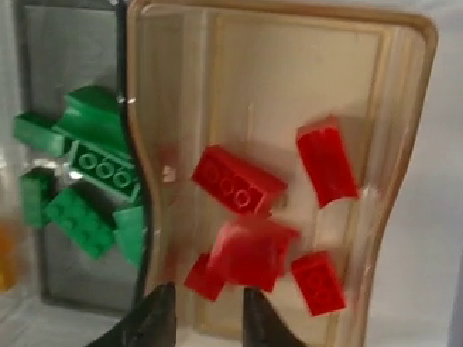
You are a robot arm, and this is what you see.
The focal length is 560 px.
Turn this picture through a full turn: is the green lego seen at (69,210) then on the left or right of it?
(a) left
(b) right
a
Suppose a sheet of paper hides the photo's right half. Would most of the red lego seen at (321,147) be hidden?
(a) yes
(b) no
a
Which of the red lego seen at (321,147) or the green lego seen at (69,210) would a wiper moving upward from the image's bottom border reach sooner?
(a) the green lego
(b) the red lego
a
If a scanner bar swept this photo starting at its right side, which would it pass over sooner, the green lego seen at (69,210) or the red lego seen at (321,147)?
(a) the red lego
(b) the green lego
a
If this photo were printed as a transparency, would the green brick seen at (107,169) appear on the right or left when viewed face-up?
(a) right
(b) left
b
